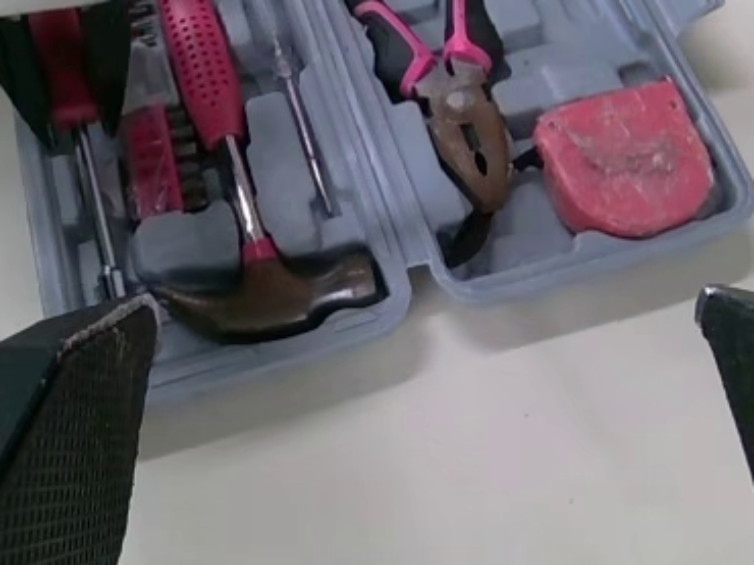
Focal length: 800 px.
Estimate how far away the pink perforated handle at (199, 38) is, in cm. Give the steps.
Actual size: about 2.2 cm
Edges: (168, 48), (223, 32)
Size in the image = sqrt((223 - 168)^2 + (48 - 32)^2) = 57 px
Distance from the camera = focal length * actual size / size in the image = 800 * 2.2 / 57 = 30.9 cm
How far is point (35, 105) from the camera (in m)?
0.269
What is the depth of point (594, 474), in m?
0.260
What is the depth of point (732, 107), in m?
0.315
